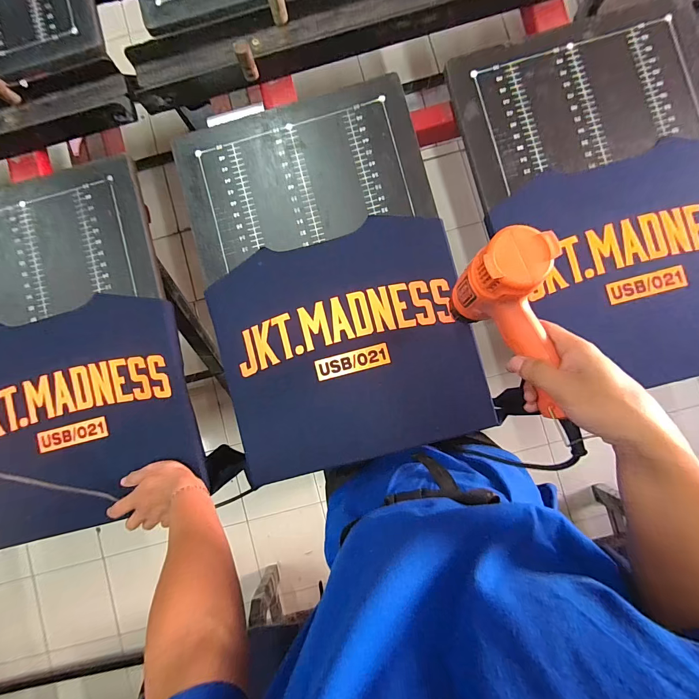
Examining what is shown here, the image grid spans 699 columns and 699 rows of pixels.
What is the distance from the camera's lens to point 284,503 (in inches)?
61.33

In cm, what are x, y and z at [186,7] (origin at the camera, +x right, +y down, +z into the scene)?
(-28.6, -59.9, 61.5)

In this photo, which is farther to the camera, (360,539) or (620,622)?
(360,539)

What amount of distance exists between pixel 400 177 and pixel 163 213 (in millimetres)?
1278

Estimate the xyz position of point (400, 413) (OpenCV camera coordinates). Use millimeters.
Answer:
(84, 105, 580)

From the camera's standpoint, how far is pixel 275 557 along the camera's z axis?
4.896 ft

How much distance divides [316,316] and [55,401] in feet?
1.543

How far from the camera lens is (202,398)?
1450mm

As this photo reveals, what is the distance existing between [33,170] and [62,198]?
0.478ft

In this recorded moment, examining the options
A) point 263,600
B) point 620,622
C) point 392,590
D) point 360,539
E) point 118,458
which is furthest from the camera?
point 263,600

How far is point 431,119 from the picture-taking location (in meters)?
0.636

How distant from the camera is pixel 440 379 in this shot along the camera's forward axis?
574mm

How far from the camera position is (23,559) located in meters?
1.572

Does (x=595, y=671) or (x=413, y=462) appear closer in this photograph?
(x=595, y=671)

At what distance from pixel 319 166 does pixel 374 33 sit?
0.775 feet

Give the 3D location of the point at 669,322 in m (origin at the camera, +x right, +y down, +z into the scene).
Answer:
(0.506, -0.042, 0.555)

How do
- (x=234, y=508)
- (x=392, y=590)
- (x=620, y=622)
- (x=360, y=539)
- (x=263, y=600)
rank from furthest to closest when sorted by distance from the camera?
(x=234, y=508) → (x=263, y=600) → (x=360, y=539) → (x=392, y=590) → (x=620, y=622)

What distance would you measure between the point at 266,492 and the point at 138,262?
1.221 meters

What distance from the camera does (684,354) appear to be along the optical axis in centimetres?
54.9

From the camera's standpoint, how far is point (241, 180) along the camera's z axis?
59.0 centimetres

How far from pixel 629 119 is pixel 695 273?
272 millimetres

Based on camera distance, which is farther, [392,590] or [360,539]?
[360,539]

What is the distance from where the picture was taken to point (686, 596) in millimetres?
300
